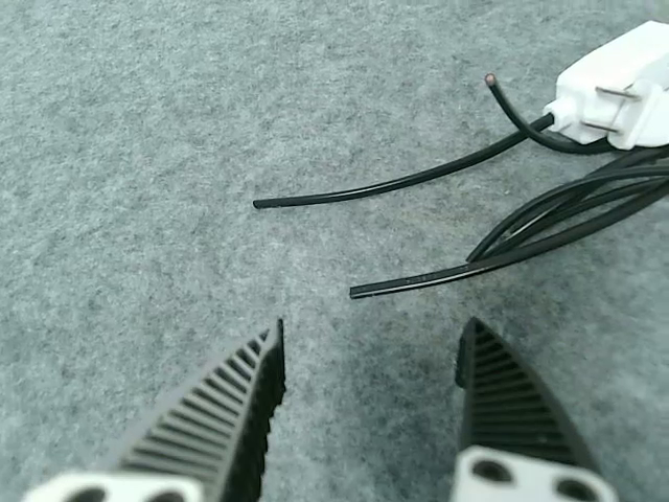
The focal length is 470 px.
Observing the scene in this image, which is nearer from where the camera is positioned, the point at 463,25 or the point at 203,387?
the point at 203,387

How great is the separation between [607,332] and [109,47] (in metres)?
0.255

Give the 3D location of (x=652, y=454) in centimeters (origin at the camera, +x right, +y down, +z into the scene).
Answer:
(8.9, 5.6, 13.0)

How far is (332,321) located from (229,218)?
0.062m

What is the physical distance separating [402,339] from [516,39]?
0.137 metres

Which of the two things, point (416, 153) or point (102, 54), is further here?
point (102, 54)

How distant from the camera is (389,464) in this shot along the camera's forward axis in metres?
0.140

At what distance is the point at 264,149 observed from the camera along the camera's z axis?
0.657 ft

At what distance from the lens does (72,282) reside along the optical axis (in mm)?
189

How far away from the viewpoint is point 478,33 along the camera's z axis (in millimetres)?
204

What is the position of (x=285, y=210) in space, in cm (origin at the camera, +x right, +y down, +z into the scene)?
(-1.8, -1.7, 18.4)

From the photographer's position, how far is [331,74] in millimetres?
210

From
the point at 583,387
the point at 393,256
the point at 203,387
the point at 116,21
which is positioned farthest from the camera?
the point at 116,21

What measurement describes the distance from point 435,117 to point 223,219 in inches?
3.71

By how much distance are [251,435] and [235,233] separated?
0.105 meters

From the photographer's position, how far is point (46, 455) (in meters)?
0.159

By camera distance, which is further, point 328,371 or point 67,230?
point 67,230

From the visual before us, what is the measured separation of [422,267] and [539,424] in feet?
0.270

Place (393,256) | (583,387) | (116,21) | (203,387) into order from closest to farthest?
1. (203,387)
2. (583,387)
3. (393,256)
4. (116,21)

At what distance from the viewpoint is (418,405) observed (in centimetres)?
14.5

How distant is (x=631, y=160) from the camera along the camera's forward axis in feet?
0.526

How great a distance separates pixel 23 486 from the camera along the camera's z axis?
156 mm

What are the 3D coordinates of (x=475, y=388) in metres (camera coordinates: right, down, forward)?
(0.029, 0.028, 0.097)
